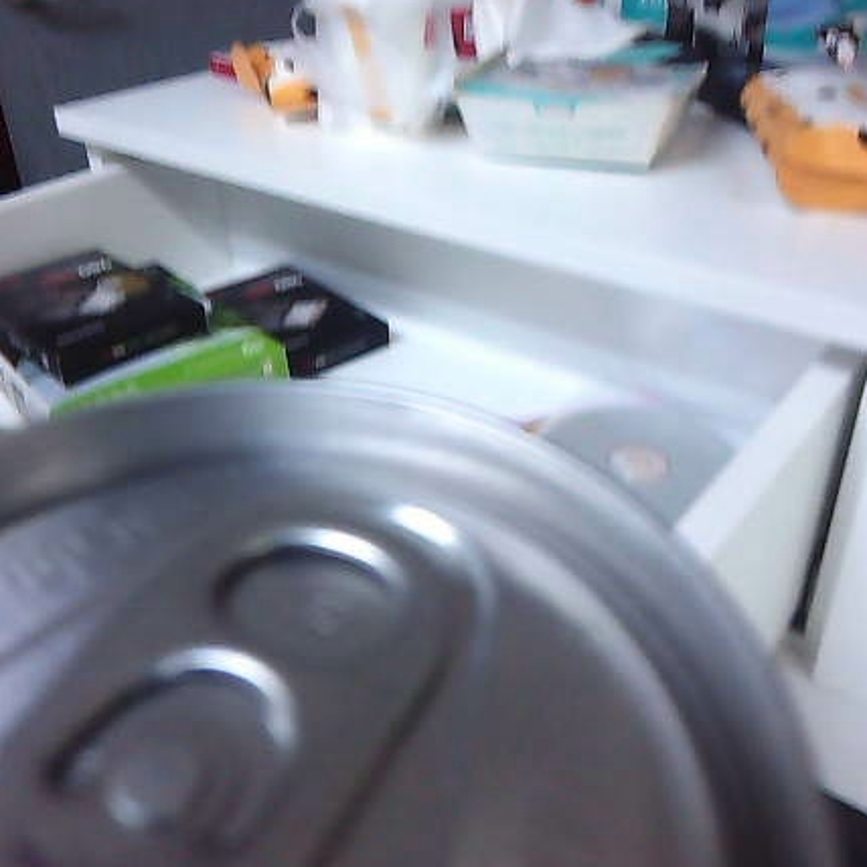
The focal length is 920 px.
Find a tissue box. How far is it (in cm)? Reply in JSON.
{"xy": [610, 112], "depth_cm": 51.9}
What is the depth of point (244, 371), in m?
0.57
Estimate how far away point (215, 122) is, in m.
0.67
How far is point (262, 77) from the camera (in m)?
0.65
